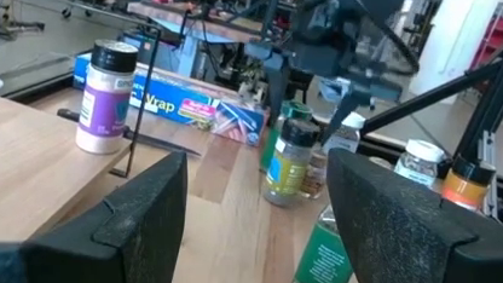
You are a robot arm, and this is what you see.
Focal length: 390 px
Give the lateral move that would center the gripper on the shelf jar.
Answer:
Left: 119 millimeters.
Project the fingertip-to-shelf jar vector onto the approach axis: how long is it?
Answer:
267 millimeters.
